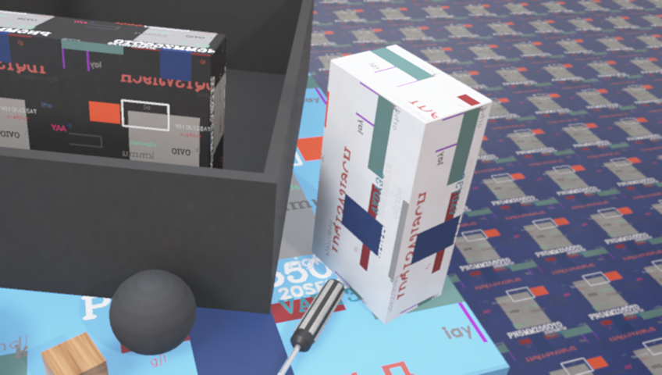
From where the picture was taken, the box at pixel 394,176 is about 17 in away.
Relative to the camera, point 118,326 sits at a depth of 17 in.
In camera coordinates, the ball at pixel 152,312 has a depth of 16 in.
